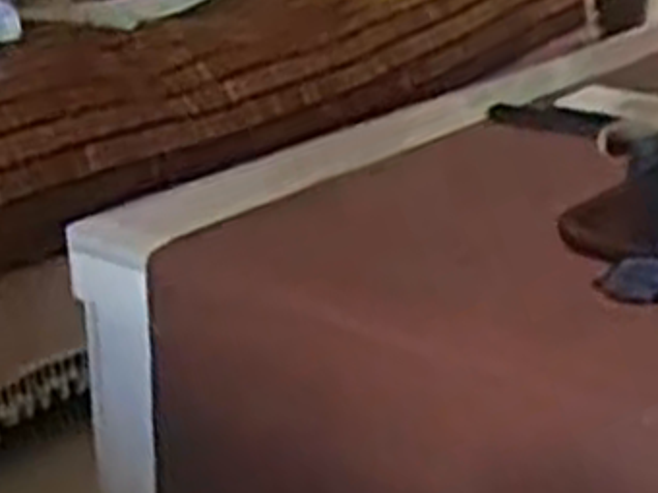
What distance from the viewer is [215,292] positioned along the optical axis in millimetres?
1020

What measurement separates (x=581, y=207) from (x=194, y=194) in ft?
1.007

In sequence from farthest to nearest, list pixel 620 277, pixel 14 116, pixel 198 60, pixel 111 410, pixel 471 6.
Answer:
pixel 471 6
pixel 198 60
pixel 14 116
pixel 111 410
pixel 620 277

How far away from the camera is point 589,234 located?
3.343 ft

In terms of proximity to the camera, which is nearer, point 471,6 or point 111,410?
point 111,410

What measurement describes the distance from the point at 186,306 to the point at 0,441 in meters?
0.622

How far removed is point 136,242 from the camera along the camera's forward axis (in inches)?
44.35

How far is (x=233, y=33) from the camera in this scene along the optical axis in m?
1.803

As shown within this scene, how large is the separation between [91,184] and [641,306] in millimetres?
724

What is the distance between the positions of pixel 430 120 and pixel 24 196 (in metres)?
0.397

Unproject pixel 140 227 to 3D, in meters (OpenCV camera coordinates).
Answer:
(-0.141, -0.015, 1.135)

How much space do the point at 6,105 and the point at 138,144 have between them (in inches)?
5.87

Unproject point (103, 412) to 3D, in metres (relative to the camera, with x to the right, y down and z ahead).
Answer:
(-0.170, 0.126, 1.150)

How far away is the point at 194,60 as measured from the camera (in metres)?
1.669

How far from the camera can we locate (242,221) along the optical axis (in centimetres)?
112.4

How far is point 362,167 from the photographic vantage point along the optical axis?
1.221 m

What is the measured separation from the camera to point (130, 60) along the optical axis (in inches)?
65.15

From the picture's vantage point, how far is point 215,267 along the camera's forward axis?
3.446 ft

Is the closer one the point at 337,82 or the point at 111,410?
the point at 111,410

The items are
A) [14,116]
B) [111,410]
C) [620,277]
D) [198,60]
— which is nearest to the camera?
[620,277]

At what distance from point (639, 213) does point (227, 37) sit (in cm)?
85.9

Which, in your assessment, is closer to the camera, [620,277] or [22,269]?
[620,277]

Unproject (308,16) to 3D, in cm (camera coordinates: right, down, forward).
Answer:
(-2.5, -28.5, 187.5)
